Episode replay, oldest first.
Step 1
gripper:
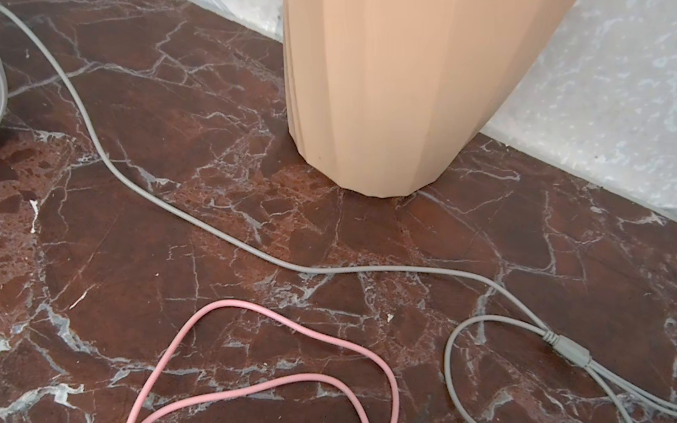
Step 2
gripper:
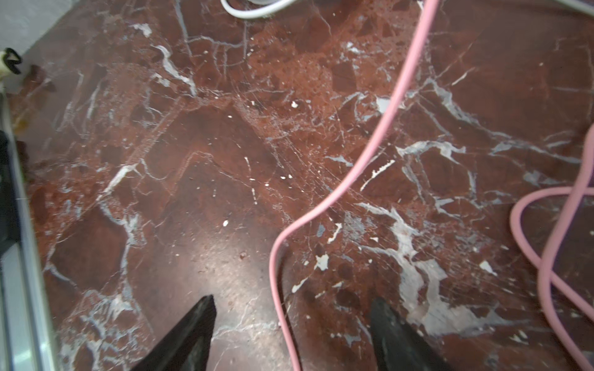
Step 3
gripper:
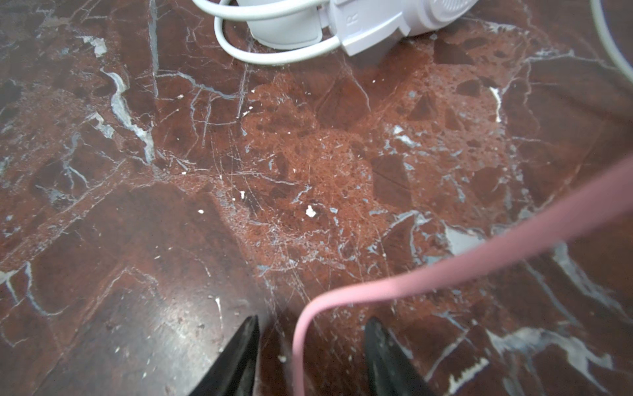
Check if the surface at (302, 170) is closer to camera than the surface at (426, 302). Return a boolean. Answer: false
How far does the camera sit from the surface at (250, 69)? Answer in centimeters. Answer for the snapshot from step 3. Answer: around 17.7 centimetres
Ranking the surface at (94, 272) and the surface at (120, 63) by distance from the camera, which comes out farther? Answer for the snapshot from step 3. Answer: the surface at (120, 63)
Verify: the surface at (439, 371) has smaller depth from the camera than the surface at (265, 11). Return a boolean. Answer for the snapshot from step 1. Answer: true
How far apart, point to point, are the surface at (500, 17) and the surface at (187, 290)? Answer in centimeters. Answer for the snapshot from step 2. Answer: around 31.6 centimetres
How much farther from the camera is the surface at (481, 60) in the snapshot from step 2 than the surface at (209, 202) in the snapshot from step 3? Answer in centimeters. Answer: 2.3 centimetres
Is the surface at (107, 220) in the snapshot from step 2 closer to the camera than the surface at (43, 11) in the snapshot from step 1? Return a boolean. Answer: true
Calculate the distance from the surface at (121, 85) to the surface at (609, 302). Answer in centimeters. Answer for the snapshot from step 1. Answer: around 46.1 centimetres
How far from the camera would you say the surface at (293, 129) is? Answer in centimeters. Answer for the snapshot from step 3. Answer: around 14.8 centimetres
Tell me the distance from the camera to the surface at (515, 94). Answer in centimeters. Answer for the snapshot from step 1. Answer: around 46.1 centimetres
